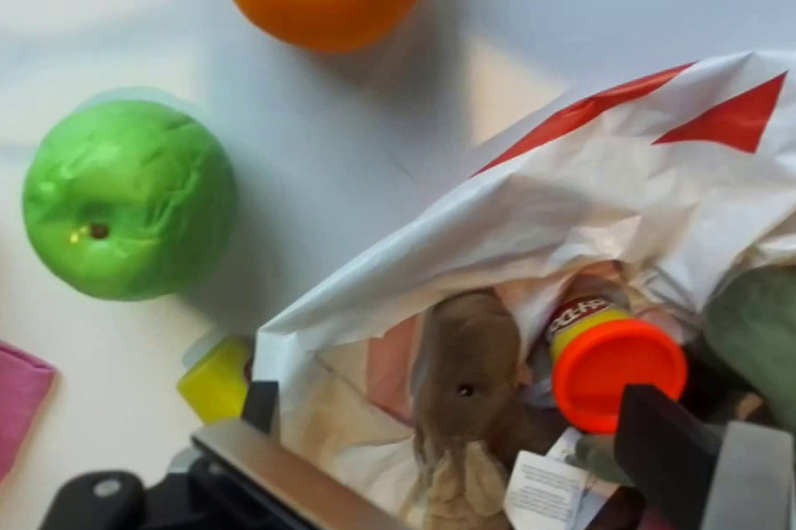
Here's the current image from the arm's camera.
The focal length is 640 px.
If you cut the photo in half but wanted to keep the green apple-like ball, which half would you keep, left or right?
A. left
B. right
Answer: A. left
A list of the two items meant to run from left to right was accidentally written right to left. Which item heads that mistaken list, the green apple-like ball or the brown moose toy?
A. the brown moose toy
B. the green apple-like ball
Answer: A. the brown moose toy
